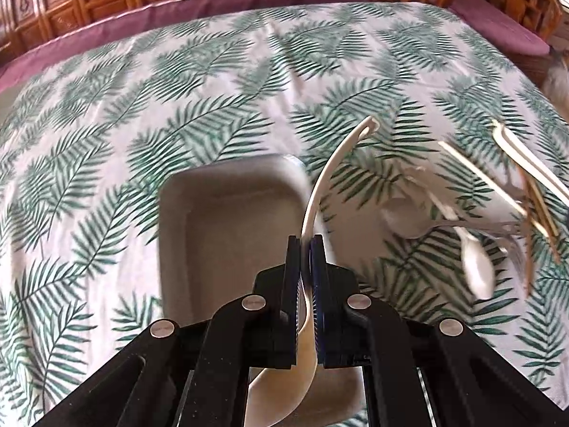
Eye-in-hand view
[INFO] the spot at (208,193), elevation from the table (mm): 22
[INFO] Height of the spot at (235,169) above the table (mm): 44
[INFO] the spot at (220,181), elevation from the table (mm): 33
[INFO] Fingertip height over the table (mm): 116
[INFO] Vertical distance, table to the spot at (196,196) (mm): 23
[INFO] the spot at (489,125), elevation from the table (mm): 0
